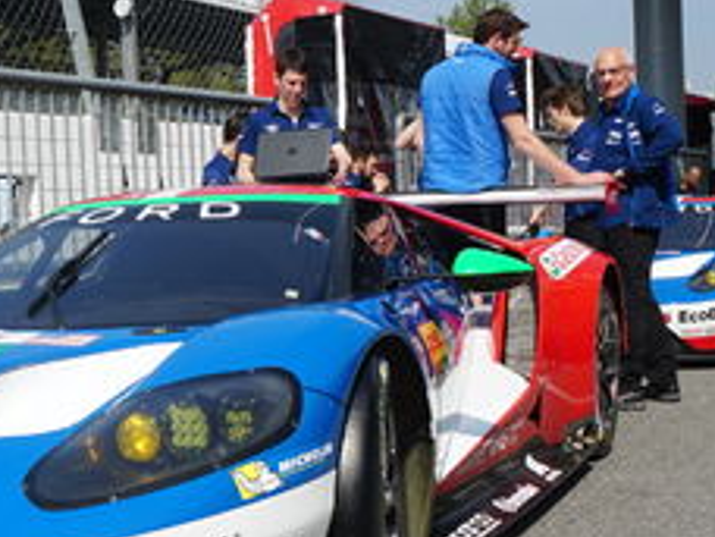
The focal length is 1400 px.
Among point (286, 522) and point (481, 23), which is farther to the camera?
point (481, 23)

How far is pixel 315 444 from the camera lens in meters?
2.64

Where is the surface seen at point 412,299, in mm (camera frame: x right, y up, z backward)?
(141, -85, -3769)

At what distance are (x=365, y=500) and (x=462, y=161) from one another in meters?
4.14

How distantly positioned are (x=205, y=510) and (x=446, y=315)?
1712 millimetres

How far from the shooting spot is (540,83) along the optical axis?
18900 millimetres

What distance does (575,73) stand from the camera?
2056cm

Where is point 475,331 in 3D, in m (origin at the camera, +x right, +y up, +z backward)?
(0.34, -0.19, -4.19)

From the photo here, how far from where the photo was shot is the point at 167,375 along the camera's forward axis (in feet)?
8.71

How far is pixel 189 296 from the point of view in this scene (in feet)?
11.1

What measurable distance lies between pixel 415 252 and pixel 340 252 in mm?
633

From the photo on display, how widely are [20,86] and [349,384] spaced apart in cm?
472

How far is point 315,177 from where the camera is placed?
212 inches

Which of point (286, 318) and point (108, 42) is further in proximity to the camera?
point (108, 42)

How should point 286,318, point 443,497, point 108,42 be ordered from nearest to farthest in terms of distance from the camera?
point 286,318 < point 443,497 < point 108,42

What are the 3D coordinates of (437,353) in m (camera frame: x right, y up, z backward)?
(0.21, -0.22, -3.73)

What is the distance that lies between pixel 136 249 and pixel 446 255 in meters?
1.27

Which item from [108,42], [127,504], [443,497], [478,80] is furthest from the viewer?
[108,42]

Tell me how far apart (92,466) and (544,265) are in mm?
2812

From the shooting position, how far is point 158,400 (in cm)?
255

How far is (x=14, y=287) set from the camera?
11.7 feet

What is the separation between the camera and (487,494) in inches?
158

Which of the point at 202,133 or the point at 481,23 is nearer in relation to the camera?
the point at 481,23
